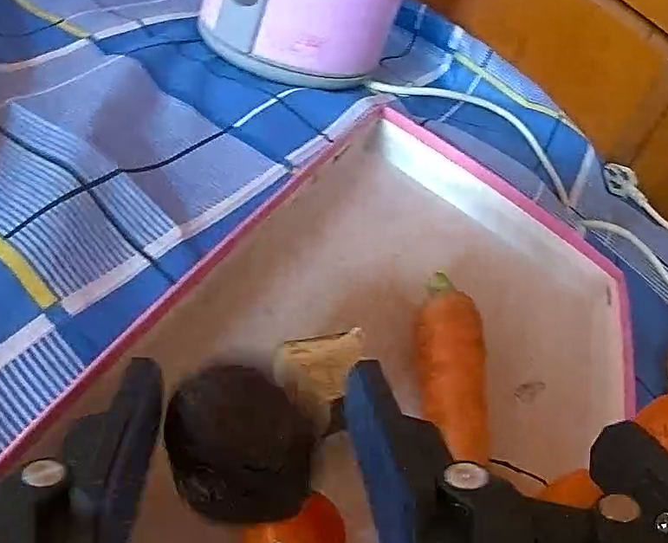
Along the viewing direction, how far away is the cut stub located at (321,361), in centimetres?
16.1cm
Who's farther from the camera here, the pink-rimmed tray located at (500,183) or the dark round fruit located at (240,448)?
The pink-rimmed tray
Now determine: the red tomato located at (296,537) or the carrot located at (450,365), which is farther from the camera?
The carrot
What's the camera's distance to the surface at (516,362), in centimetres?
24.6cm
